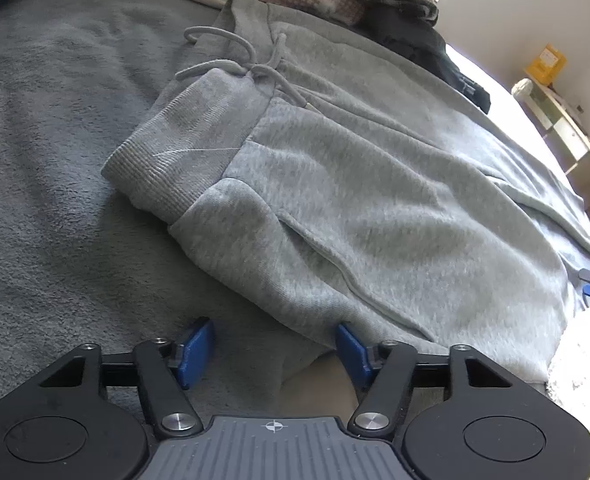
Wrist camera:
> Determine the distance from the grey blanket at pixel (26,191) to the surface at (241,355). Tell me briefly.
The 3D distance between the grey blanket at pixel (26,191) and the surface at (241,355) comes to 14.0cm.
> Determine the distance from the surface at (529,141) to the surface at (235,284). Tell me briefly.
The 3D distance between the surface at (529,141) and the surface at (235,284) comes to 91.0cm.
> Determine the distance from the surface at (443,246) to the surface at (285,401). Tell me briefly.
The 3D distance between the surface at (443,246) and the surface at (285,401) comes to 15.2cm.
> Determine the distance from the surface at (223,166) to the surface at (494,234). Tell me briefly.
The 3D distance between the surface at (223,166) and the surface at (494,234) comes to 25.7cm.
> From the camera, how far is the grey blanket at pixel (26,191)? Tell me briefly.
In this image, the depth of the grey blanket at pixel (26,191) is roughly 12.6cm.
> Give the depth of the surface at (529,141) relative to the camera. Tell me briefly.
The surface at (529,141) sits 69.0cm from the camera.
